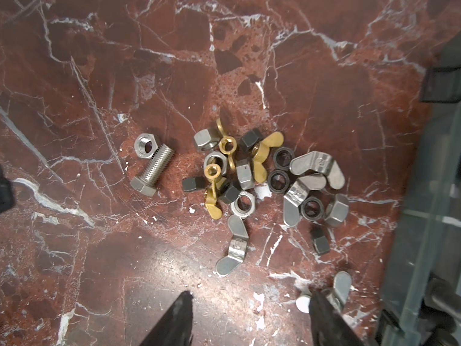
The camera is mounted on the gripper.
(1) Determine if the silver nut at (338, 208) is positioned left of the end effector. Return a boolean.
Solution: False
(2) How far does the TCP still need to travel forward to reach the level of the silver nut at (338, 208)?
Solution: Around 86 millimetres
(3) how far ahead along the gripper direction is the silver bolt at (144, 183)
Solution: Around 113 millimetres
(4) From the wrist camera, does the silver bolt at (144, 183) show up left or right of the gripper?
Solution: Left
